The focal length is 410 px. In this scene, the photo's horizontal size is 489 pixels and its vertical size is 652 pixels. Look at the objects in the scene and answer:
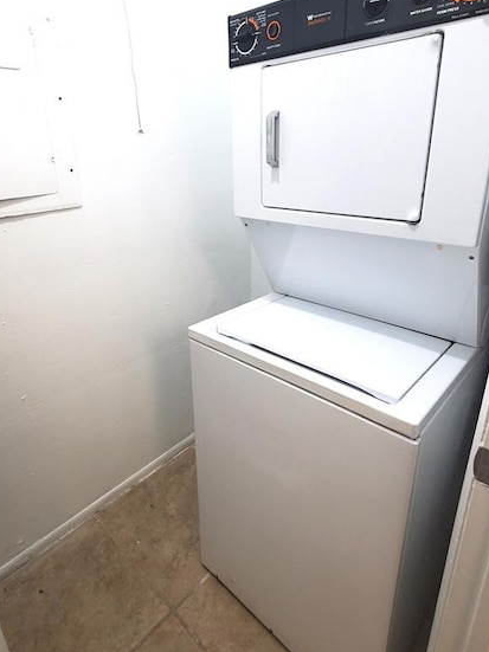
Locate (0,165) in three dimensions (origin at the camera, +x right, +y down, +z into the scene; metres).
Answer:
(-0.71, -0.47, 1.11)

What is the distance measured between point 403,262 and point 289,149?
1.34 feet

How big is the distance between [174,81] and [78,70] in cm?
41

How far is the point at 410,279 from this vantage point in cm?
107

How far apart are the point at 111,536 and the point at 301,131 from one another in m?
1.65

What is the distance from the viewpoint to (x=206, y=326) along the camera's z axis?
1205 millimetres

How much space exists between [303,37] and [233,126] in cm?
28

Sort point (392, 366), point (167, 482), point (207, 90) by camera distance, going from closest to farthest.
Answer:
point (392, 366)
point (207, 90)
point (167, 482)

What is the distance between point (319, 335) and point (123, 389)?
3.11 ft

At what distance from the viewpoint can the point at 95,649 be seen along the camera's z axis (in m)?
1.39

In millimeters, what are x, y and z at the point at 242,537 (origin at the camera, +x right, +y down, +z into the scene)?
(-15, 641, 1364)

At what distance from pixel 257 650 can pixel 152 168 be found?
1.65m

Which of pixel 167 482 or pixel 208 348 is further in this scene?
pixel 167 482

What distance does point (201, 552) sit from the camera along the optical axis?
5.24ft

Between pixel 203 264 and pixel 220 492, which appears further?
pixel 203 264

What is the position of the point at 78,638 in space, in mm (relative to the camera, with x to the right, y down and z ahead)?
(-538, 986, 1414)

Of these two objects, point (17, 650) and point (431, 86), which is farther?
point (17, 650)

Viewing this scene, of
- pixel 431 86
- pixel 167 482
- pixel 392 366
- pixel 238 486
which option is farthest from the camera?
pixel 167 482

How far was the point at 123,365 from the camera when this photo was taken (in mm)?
1698

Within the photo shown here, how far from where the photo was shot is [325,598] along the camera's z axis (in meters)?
1.19

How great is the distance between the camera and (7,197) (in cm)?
115

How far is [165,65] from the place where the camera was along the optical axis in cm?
144

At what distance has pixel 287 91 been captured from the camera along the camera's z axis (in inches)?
39.1
